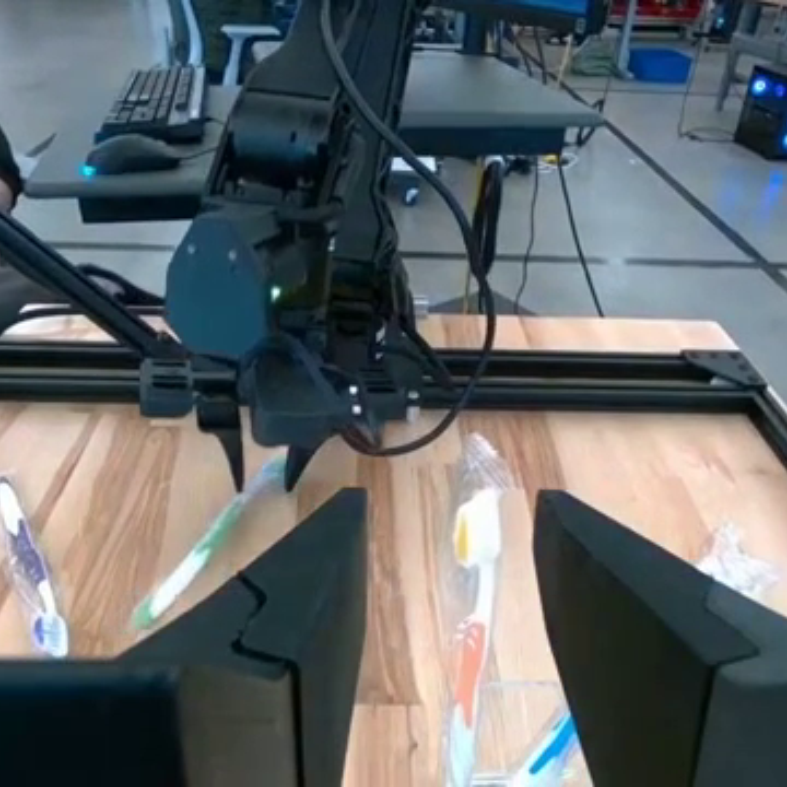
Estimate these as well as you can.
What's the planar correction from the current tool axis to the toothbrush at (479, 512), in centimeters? Right by 5.9 cm, down by 21.2 cm.
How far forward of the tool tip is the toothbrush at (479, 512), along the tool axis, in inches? 14.6 in.
